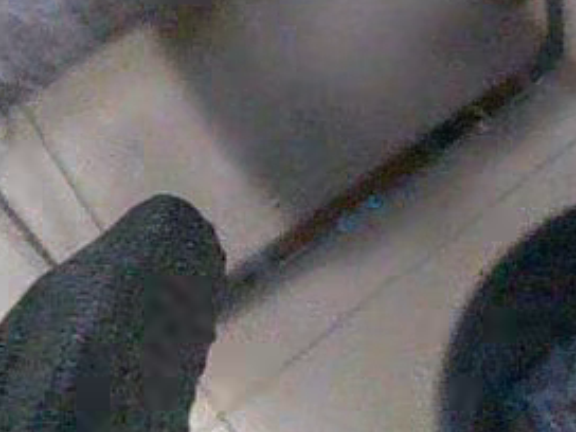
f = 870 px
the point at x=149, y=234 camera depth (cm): 8.7
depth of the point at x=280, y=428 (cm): 72.5
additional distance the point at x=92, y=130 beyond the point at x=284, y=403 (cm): 13.6
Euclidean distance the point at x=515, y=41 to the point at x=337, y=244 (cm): 25.8
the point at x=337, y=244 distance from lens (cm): 77.1
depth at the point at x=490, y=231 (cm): 73.9
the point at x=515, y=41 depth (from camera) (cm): 79.8
